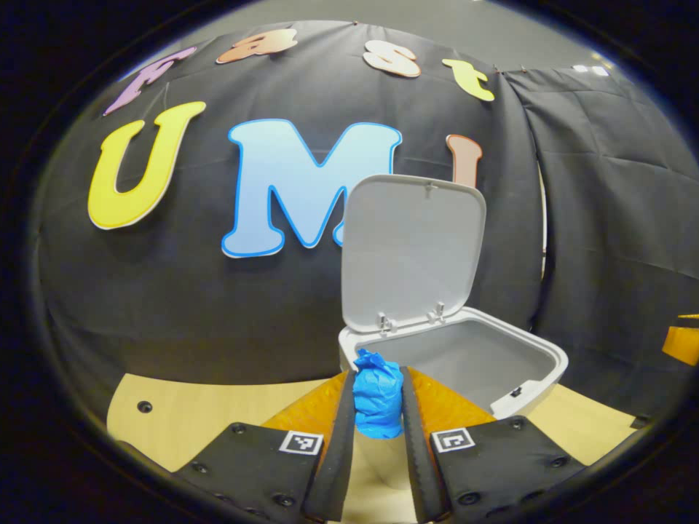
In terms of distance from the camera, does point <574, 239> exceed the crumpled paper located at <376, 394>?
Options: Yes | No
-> Yes
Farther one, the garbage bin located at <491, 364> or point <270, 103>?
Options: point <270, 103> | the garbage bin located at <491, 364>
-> point <270, 103>
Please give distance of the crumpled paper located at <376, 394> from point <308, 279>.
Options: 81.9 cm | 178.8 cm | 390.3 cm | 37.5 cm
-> 37.5 cm
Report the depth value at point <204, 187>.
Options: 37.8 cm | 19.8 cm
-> 37.8 cm
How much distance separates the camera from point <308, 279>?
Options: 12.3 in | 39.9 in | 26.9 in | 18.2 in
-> 18.2 in
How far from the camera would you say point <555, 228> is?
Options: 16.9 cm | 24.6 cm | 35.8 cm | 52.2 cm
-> 52.2 cm
